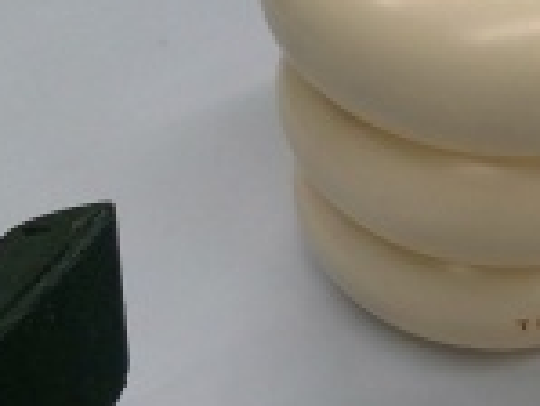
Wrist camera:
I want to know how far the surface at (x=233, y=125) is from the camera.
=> It's 0.259 meters away.
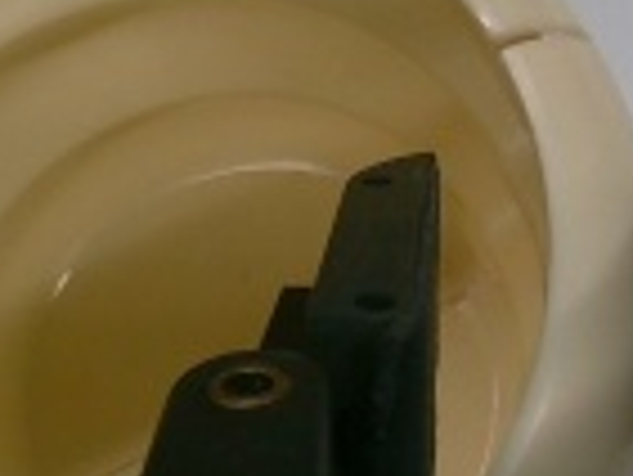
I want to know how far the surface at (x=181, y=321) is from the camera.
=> It's 0.173 meters away.
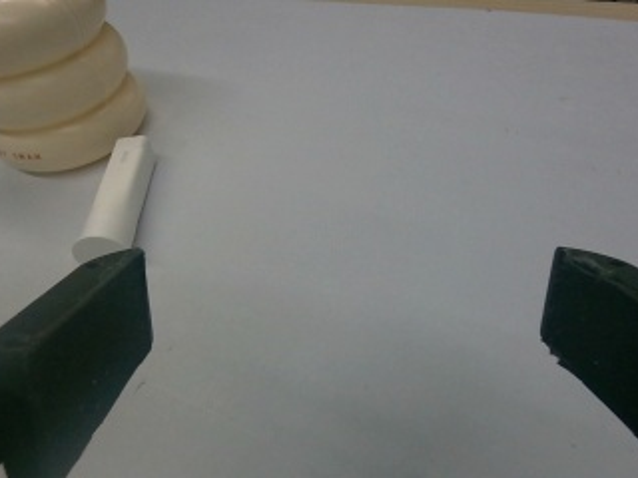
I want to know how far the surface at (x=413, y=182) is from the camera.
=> It's 0.242 meters away.
